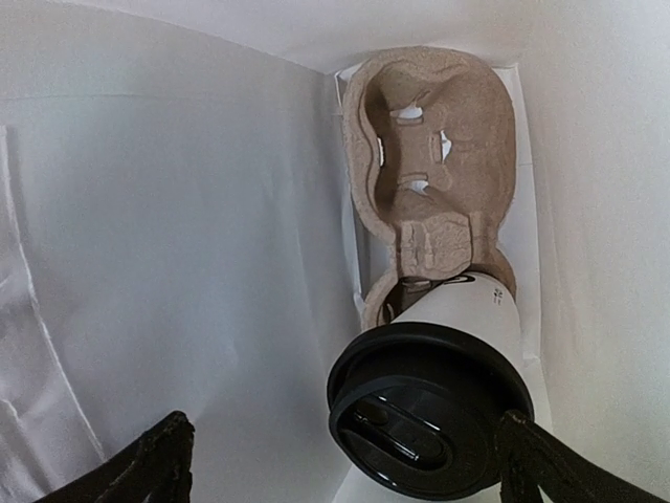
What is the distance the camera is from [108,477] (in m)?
0.05

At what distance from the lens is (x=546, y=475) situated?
0.207 ft

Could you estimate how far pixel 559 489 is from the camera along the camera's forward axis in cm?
5.7

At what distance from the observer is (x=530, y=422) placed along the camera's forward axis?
78mm

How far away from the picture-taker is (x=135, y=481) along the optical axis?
60 mm

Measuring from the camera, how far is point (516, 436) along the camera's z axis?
0.08m

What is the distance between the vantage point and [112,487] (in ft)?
0.17

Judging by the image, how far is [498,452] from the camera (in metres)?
0.09

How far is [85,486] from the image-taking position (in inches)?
1.92
